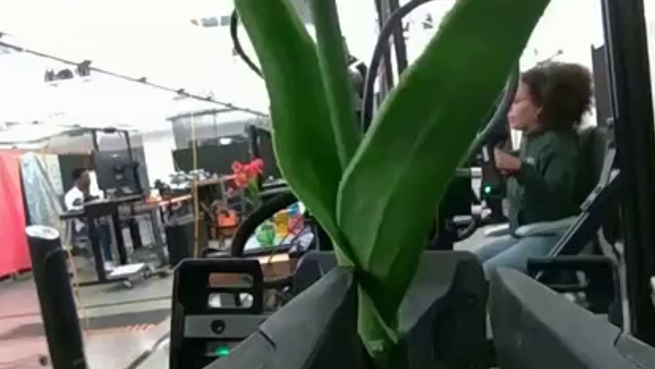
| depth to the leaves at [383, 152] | 0.10 meters |
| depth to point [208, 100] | 5.47 meters |
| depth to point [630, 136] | 0.54 meters |
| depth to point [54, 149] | 5.19 meters |
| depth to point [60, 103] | 5.18 meters |
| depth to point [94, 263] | 5.28 meters |
